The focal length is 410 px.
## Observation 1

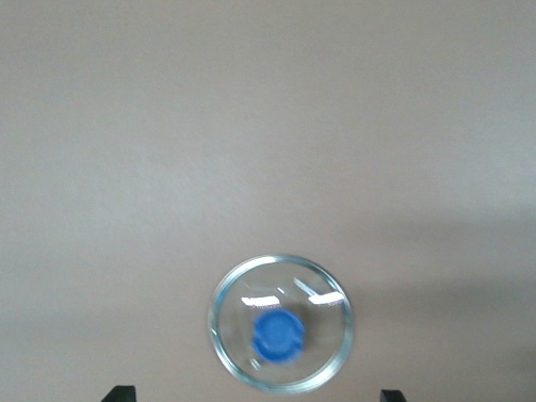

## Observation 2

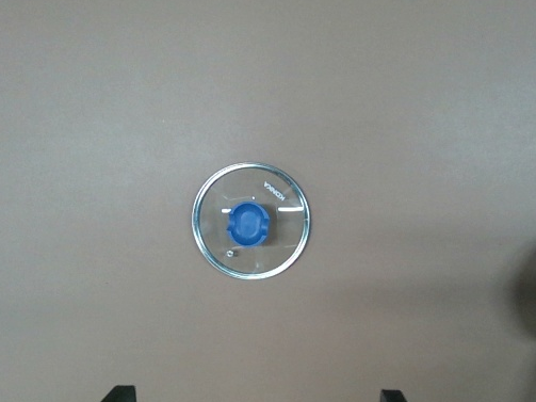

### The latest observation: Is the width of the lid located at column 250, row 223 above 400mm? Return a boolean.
False

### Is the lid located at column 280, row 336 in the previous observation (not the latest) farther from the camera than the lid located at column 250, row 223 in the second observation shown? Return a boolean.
False

